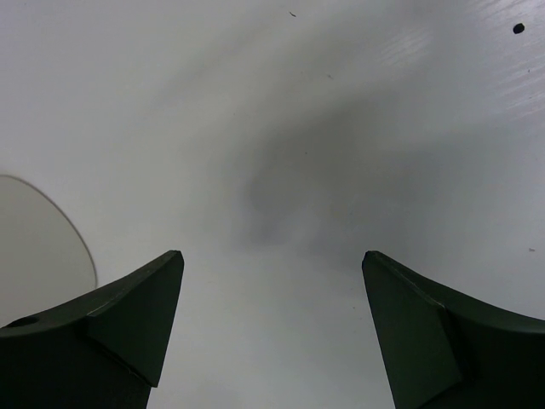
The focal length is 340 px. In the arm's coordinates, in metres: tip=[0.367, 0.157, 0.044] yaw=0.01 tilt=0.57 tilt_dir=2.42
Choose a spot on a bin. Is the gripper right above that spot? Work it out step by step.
Bin: at (50, 247)
Spot straight below the gripper: (314, 204)
Offset right in the image ≈ -0.227 m
Offset up in the image ≈ -0.077 m
Image right, in the arm's axes = (cos(yaw), sin(yaw)) = (cos(0.01), sin(0.01)) = (1.000, 0.010)
Image up, in the arm's axes = (-sin(yaw), cos(yaw)) = (-0.010, 1.000)
Move = offset right × image right + offset up × image up = -0.227 × (1.000, 0.010) + (-0.077) × (-0.010, 1.000) = (-0.226, -0.079) m
Target = tip + move = (0.367, 0.157) + (-0.226, -0.079) = (0.141, 0.078) m
Distance to move = √((-0.226)² + (-0.079)²) = 0.239 m
Lined up (within 0.02 m)? 0.239 ≥ 0.02, so no
